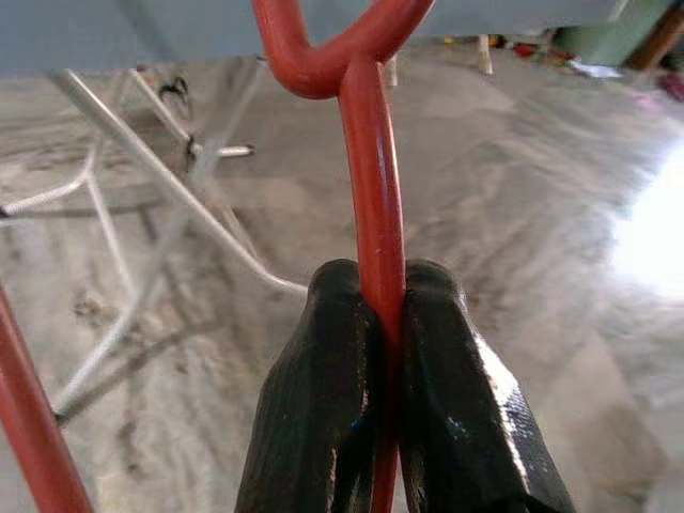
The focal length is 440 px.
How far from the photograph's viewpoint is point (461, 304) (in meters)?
0.077

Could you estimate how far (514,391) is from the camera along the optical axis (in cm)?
6.1

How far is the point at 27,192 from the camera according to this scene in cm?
100.2

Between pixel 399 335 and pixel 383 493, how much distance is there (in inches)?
1.09

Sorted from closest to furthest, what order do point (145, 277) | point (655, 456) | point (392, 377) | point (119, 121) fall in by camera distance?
point (392, 377)
point (119, 121)
point (145, 277)
point (655, 456)

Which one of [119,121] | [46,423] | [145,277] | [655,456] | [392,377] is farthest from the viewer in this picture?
[655,456]

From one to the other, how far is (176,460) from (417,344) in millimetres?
815

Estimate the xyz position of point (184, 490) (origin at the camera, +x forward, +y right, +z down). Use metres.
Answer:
(0.722, -0.268, 0.388)

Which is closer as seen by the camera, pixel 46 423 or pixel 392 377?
pixel 392 377

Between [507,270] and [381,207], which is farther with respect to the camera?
[507,270]

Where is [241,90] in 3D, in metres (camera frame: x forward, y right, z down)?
(0.529, -0.127, -0.203)

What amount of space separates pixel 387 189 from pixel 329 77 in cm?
2.2

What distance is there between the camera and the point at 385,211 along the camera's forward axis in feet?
0.239

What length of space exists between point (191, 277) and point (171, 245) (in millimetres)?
310

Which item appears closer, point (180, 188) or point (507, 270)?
point (180, 188)

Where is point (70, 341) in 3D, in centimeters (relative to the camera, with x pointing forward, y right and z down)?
(82.7, -52.5, 16.2)

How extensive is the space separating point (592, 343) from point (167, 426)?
98.1 cm

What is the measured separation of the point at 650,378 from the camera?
1050 millimetres

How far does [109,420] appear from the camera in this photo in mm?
761

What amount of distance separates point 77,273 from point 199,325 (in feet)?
0.929

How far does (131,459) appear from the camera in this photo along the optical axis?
734 millimetres

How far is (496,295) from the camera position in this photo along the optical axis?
1.100 m

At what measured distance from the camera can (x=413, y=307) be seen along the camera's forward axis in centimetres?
7.3
